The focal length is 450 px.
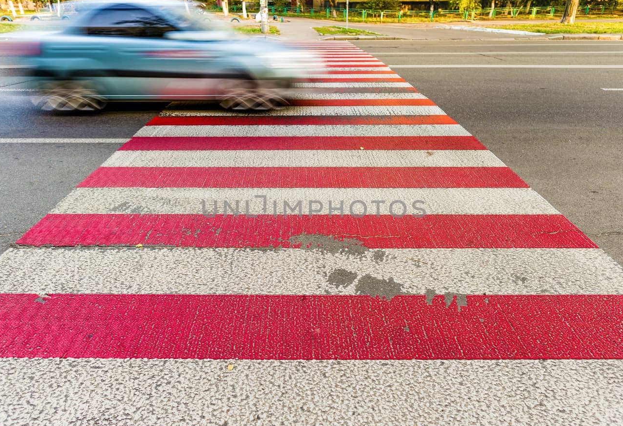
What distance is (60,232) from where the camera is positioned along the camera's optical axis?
3682mm

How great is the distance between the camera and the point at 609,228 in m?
3.78

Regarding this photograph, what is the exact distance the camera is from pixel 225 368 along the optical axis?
2353 mm

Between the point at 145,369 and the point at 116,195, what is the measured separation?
7.97ft

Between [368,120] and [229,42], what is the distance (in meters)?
2.46

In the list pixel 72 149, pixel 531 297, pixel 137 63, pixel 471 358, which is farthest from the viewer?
pixel 137 63

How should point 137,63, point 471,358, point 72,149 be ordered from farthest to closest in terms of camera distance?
point 137,63 → point 72,149 → point 471,358

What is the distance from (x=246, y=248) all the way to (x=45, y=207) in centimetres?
207

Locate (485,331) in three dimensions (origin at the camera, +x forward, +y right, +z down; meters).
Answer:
(2.60, 1.00, 0.68)

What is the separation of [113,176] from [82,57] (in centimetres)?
326

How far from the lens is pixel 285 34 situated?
76.9ft

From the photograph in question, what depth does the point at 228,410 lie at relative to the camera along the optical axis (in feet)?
6.96

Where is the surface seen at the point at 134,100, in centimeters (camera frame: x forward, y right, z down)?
(726, -285, -181)

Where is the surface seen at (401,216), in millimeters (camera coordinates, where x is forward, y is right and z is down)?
(3945, 786, 33)

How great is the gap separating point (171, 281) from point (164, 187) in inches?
66.8

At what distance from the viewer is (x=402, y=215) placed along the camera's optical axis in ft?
13.0

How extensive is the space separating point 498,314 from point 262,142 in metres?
3.93

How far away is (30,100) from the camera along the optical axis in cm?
824

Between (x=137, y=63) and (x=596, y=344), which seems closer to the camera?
(x=596, y=344)

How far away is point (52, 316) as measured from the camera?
272cm

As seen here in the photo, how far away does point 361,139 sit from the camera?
19.8 feet

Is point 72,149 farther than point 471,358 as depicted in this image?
Yes

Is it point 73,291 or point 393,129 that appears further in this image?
point 393,129
